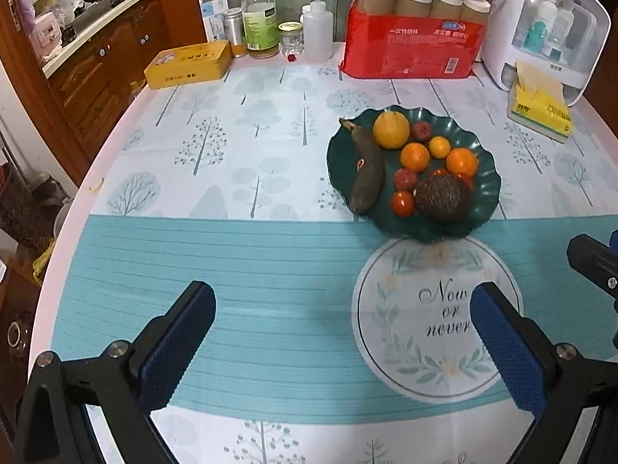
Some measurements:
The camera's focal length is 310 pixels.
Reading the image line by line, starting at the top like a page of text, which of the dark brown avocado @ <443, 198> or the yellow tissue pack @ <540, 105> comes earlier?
the yellow tissue pack
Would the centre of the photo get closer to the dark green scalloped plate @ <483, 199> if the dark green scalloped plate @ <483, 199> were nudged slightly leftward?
yes
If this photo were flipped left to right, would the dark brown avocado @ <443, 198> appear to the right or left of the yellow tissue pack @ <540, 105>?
right
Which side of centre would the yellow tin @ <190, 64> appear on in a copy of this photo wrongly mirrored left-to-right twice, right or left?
left
